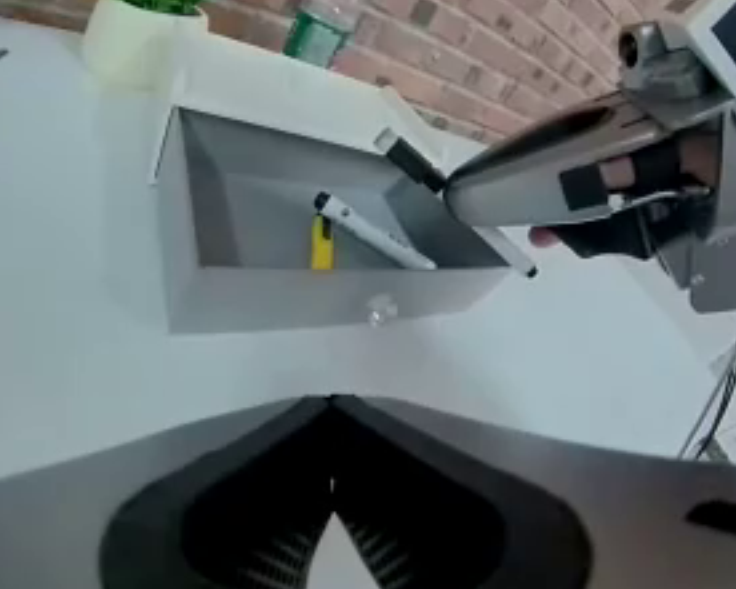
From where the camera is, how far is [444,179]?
0.21 m

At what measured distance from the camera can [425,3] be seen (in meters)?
0.51

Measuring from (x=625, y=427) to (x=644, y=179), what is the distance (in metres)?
0.29

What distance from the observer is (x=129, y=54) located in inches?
11.13

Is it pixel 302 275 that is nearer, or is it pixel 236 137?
pixel 302 275

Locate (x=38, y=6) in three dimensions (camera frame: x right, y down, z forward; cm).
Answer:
(-36.9, -30.4, 28.3)

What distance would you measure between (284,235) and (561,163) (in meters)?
0.19

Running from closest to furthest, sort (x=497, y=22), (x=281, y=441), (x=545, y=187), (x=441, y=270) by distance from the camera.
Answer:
(x=281, y=441) < (x=545, y=187) < (x=441, y=270) < (x=497, y=22)

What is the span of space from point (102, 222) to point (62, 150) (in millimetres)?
78

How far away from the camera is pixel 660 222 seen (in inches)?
7.32

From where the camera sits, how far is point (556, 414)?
0.32m

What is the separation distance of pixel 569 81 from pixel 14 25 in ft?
3.36

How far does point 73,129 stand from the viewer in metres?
0.24

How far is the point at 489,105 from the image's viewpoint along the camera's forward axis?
74.6cm

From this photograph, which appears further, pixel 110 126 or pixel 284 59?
pixel 284 59

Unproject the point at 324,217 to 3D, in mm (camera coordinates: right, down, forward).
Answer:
(-33, -57, 297)

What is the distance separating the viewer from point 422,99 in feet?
2.17

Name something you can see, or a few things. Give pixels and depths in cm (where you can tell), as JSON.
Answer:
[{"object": "water bottle", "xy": [318, 6]}, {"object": "white marker", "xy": [385, 235], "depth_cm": 30.5}, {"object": "grey open box", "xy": [233, 281], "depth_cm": 17.4}]
